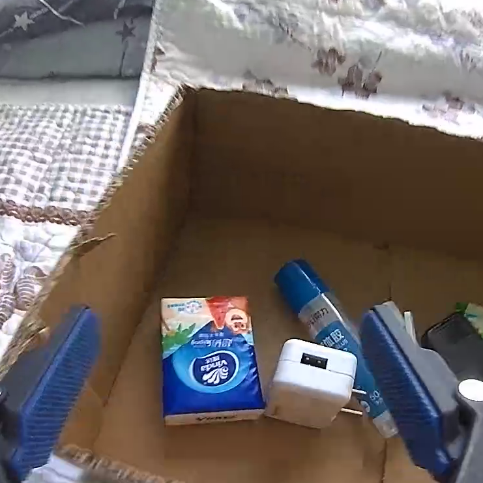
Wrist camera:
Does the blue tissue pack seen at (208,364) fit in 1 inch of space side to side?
no
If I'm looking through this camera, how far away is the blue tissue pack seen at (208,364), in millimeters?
205
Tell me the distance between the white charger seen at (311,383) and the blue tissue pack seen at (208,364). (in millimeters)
59
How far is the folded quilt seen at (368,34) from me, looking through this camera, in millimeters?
520
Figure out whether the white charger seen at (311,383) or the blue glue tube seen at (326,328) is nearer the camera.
white charger
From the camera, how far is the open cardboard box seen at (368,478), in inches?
7.2
